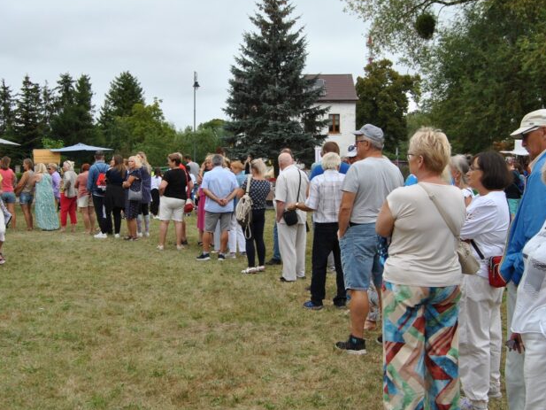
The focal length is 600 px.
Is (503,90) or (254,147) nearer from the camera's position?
(503,90)

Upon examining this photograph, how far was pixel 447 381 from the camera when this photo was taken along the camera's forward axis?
394 cm

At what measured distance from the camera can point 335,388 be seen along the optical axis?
483 cm

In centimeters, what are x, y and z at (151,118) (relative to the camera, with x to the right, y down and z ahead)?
(-1327, -946, 6533)

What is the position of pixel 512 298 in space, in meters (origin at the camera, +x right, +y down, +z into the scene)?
(1.42, 0.56, 3.55)

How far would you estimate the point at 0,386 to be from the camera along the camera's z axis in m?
4.81

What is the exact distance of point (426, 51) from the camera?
25322 mm

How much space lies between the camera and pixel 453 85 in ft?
80.9

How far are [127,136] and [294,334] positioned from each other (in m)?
47.8

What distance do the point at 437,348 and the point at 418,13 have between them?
2307 cm

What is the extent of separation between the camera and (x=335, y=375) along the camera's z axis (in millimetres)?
5113

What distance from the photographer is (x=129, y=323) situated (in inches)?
268

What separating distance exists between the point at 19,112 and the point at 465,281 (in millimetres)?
52967

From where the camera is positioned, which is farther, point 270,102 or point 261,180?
point 270,102

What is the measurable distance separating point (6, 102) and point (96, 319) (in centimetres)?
5843

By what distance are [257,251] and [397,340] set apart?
624cm

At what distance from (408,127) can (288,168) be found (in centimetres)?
6393

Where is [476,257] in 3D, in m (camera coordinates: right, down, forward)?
(1.44, 0.37, 4.25)

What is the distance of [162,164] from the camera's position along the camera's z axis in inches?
1447

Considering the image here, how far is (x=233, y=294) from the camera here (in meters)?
8.28

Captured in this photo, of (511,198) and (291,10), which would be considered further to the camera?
(291,10)

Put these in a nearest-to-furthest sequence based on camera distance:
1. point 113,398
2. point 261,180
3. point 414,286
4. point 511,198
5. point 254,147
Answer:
point 414,286
point 113,398
point 511,198
point 261,180
point 254,147

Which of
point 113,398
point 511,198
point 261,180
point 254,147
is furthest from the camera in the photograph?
point 254,147
